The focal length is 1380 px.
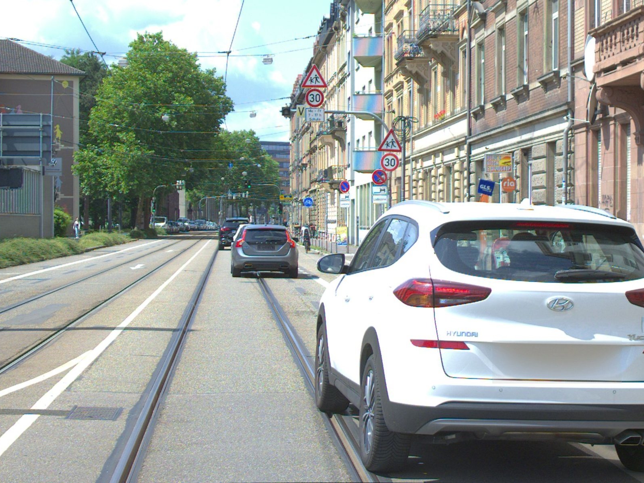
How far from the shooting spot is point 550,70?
33.6 metres

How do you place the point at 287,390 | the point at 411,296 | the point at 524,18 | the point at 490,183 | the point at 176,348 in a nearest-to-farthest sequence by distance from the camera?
the point at 411,296, the point at 287,390, the point at 176,348, the point at 524,18, the point at 490,183

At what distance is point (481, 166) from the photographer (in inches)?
1686

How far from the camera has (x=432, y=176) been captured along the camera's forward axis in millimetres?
53746

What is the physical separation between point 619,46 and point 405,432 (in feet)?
60.3

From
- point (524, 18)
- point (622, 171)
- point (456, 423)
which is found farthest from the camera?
point (524, 18)

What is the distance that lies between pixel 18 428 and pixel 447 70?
1651 inches

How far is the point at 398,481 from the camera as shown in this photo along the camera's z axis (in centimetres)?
747

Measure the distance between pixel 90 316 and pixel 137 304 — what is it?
3.29 meters

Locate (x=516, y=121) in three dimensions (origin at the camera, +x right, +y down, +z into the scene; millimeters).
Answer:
(5332, -3271, 37829)

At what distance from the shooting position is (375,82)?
77.9 meters

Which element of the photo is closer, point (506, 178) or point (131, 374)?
point (131, 374)

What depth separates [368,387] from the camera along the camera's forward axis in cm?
878

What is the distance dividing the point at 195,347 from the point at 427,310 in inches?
371

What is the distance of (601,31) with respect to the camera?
2902 cm

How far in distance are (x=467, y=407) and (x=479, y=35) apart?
38297 millimetres

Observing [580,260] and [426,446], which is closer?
[426,446]

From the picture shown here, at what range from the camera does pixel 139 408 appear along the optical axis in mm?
11137

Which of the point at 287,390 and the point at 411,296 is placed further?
the point at 287,390

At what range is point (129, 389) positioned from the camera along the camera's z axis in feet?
40.0

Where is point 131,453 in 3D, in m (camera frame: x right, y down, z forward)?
(-1.24, 1.37, 8.97)

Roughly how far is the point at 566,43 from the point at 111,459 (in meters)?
25.7

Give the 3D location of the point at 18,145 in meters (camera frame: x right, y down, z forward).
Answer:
(-15.54, -4.91, 70.73)
